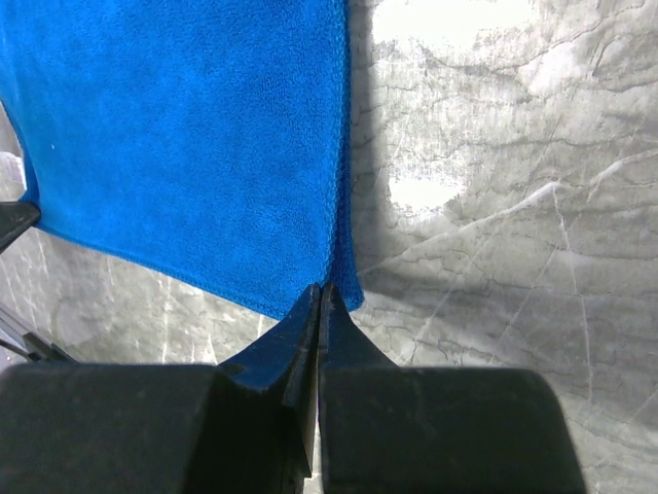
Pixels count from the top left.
Please report the distance between the lens and pixel (70,174). Answer in millimeters.
Answer: 267
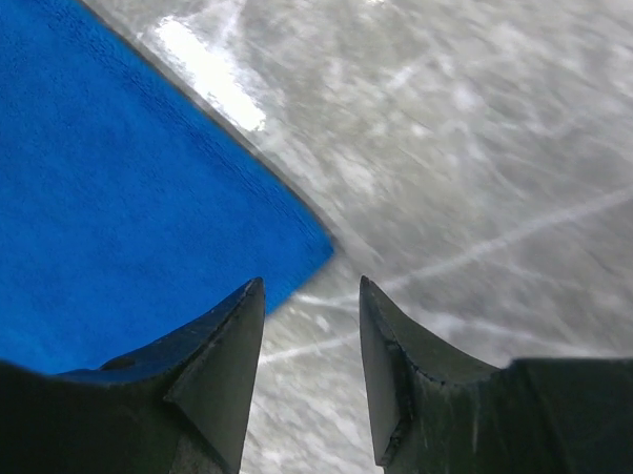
Please report the distance between the lens and pixel (17,335). Answer in millimeters.
Answer: 253
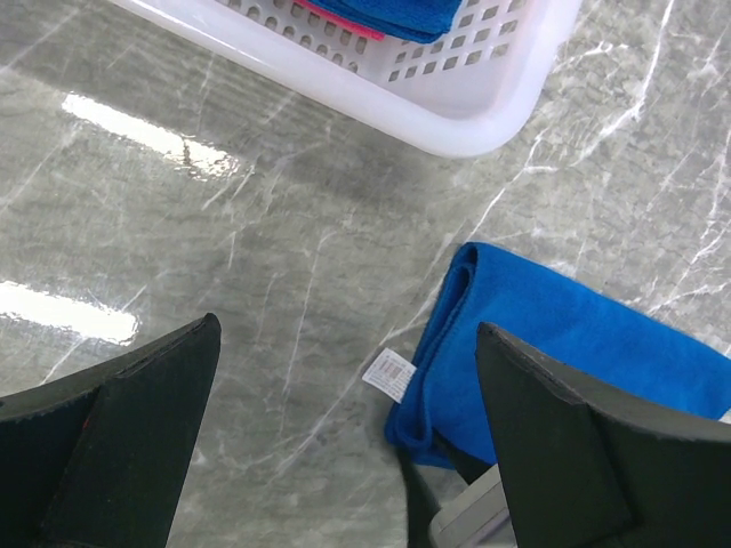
Please report the distance between the lens and pixel (24,49). Answer in millimeters.
Answer: 196
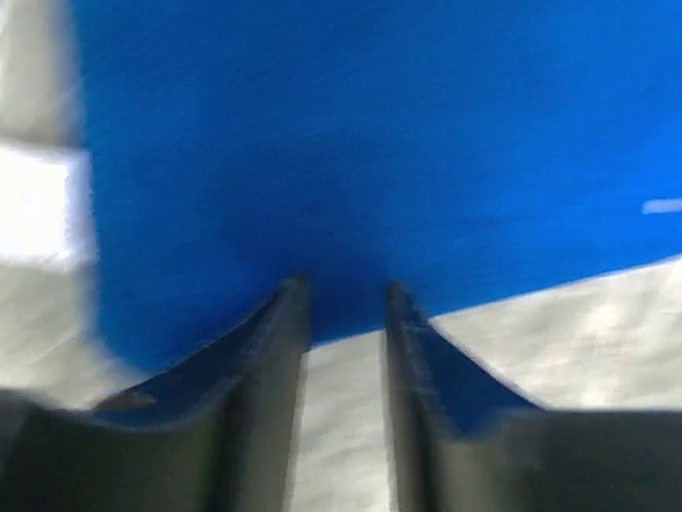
Please report the distance between the lens and pixel (559,351). Answer in millimeters.
Answer: 241
